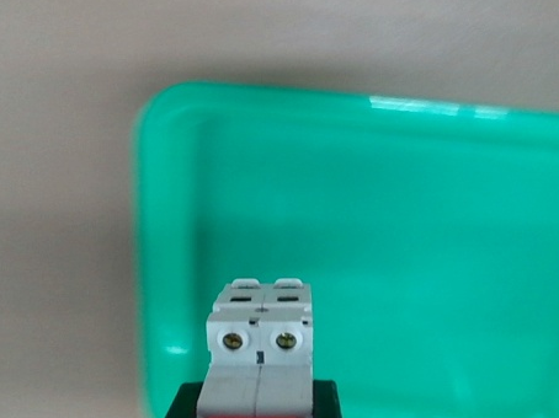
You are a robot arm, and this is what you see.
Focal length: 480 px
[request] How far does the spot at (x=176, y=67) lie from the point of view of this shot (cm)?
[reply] About 30 centimeters from the camera.
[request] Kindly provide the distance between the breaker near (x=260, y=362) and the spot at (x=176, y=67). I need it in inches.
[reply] About 8 inches.
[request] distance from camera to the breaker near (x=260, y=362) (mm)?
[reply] 156 millimeters, roughly.
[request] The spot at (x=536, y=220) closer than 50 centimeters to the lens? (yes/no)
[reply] Yes.
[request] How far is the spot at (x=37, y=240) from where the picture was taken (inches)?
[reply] Looks like 13 inches.
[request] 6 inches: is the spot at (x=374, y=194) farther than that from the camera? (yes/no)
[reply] Yes.
